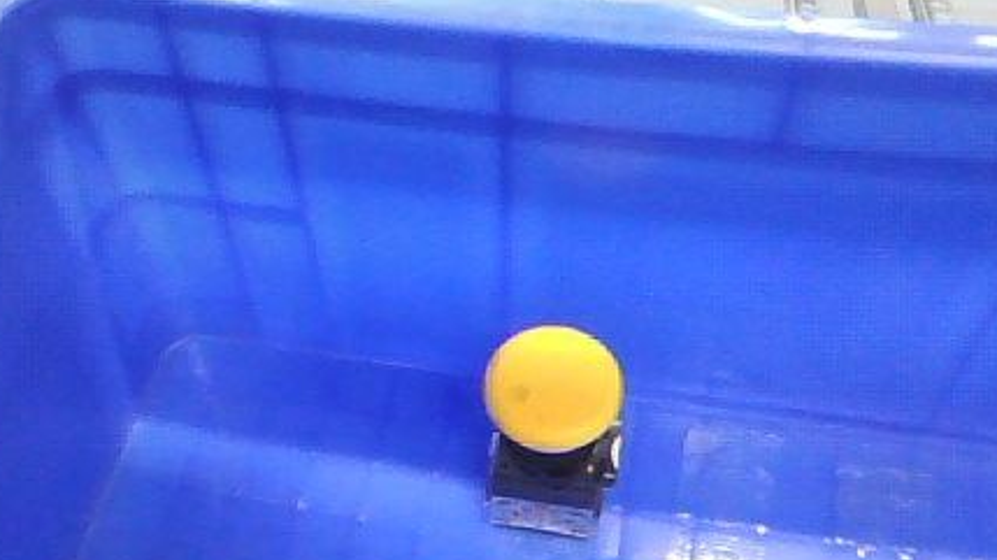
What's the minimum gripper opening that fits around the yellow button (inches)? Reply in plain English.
Maybe 1.5 in.
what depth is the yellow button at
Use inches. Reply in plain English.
Maybe 12.2 in.
